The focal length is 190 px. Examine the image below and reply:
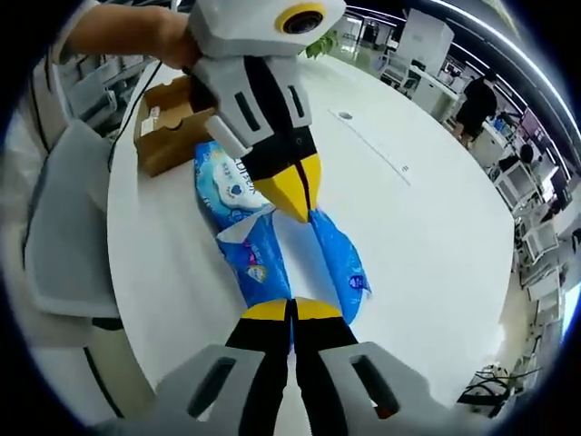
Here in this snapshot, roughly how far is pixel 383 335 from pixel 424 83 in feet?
10.439

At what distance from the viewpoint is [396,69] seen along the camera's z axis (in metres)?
2.053

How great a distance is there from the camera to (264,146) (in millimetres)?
108

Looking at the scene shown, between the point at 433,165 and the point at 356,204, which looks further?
the point at 433,165

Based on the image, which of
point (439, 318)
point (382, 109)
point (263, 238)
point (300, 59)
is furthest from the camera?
point (300, 59)

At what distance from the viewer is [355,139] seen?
0.399 meters

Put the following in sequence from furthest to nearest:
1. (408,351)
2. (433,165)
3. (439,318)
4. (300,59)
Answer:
1. (300,59)
2. (433,165)
3. (439,318)
4. (408,351)

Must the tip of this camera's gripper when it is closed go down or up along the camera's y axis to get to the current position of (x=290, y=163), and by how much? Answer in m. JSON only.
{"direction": "up", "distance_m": 0.089}

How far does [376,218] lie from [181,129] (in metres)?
0.352

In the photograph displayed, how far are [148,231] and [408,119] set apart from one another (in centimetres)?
80.2

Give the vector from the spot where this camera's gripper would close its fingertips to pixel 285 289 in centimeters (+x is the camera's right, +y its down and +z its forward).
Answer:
(-1.5, -0.5, -0.4)

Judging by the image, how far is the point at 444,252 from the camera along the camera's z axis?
272 millimetres

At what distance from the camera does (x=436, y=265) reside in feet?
0.840

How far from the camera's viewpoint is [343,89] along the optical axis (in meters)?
0.573

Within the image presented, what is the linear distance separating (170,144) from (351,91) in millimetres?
630

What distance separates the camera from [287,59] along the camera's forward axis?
107 mm

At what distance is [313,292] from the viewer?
0.725 ft

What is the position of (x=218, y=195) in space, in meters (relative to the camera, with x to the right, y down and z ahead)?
(-0.100, -0.026, 0.249)

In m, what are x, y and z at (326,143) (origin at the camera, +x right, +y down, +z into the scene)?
(0.074, -0.149, 0.376)

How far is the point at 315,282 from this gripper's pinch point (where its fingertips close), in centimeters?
10.7

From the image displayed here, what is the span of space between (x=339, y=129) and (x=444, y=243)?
34.4 cm

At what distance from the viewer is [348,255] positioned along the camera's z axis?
0.151m

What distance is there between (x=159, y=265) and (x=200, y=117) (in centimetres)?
23.6

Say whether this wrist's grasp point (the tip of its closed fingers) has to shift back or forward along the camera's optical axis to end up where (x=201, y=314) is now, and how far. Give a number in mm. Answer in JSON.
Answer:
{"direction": "forward", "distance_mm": 64}

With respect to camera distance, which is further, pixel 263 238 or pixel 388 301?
pixel 388 301

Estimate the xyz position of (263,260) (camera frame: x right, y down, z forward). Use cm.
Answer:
(-2.0, 3.4, 13.7)

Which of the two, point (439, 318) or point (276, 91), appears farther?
point (439, 318)
